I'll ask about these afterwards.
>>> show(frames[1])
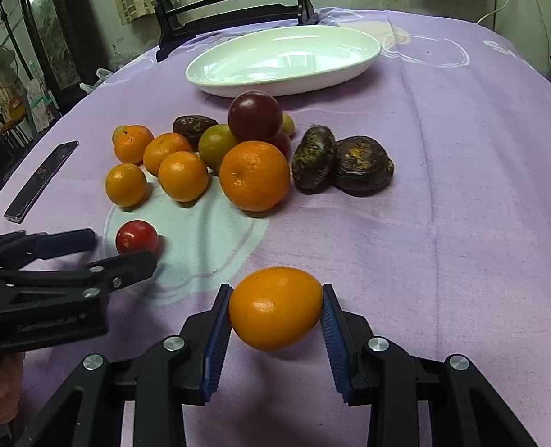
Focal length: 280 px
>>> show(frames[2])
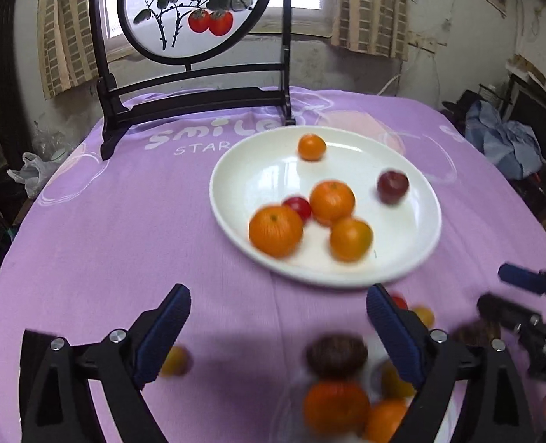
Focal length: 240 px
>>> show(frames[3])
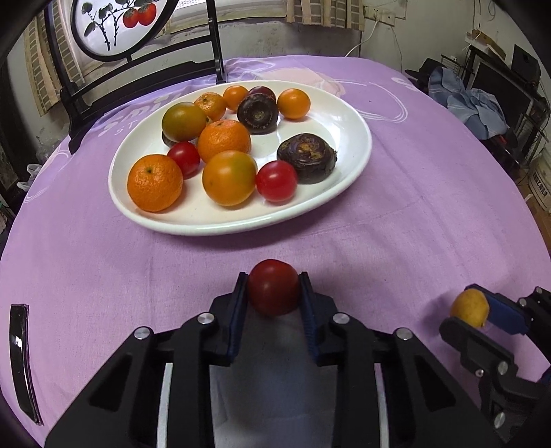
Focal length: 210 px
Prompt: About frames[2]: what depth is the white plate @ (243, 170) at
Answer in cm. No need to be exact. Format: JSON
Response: {"result_cm": 28}

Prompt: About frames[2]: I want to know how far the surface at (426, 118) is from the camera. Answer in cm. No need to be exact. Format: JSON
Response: {"result_cm": 44}

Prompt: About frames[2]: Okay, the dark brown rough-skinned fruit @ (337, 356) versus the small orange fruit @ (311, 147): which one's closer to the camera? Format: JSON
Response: {"result": "dark brown rough-skinned fruit"}

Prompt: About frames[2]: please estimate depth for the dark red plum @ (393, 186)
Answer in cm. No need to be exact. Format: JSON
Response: {"result_cm": 24}

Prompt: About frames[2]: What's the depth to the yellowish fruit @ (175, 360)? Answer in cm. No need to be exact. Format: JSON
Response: {"result_cm": 14}

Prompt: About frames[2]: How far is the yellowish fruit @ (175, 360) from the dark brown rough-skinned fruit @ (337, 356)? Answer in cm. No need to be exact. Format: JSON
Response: {"result_cm": 11}

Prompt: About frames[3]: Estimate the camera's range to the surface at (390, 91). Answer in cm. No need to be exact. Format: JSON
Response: {"result_cm": 28}

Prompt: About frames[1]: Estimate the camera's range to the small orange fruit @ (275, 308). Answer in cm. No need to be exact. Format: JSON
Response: {"result_cm": 10}

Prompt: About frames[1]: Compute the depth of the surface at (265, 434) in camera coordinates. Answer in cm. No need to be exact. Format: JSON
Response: {"result_cm": 10}

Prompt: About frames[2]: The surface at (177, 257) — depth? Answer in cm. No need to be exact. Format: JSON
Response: {"result_cm": 22}

